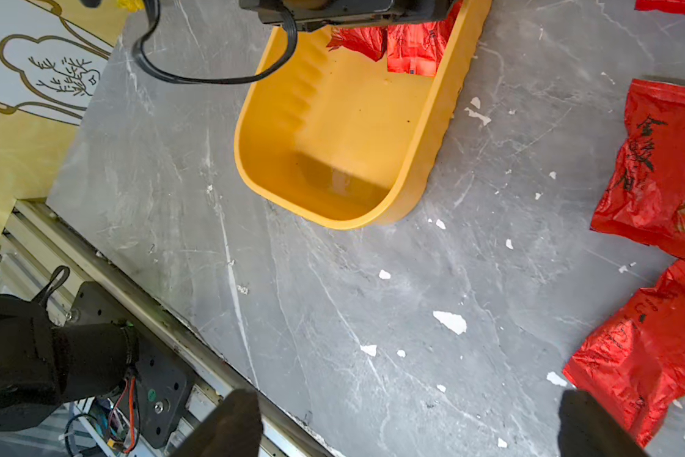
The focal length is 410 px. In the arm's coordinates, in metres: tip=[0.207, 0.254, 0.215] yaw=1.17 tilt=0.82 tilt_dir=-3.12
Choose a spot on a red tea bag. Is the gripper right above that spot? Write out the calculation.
Red tea bag: pixel (643, 211)
Where the gripper would land: (524, 337)
Offset right in the image ~ 0.078 m
Offset up in the image ~ 0.072 m
Image right, in the arm's axes = (cos(yaw), sin(yaw)) = (cos(1.17), sin(1.17)) = (0.390, 0.921)
Image up, in the arm's axes = (-sin(yaw), cos(yaw)) = (-0.921, 0.390)
Move = offset right * image right + offset up * image up = 0.078 * (0.390, 0.921) + 0.072 * (-0.921, 0.390) = (-0.036, 0.100) m
Goal = tip + move = (0.207, 0.254) + (-0.036, 0.100) = (0.171, 0.354) m
Distance to move = sqrt((-0.036)**2 + 0.100**2) = 0.106 m
Lined up (within 0.02 m)? 0.106 >= 0.02, so no
